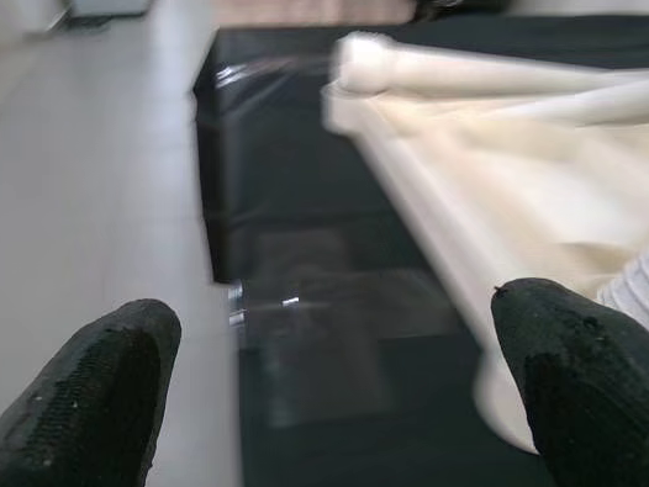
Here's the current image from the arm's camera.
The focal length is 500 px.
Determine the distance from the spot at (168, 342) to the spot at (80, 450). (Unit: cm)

3.3cm

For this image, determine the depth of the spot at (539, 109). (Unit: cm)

40.4cm

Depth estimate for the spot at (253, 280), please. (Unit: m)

0.294m

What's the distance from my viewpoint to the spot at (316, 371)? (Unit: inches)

9.3in

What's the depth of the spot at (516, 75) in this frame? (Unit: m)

0.425m

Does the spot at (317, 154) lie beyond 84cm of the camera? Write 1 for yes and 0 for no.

0

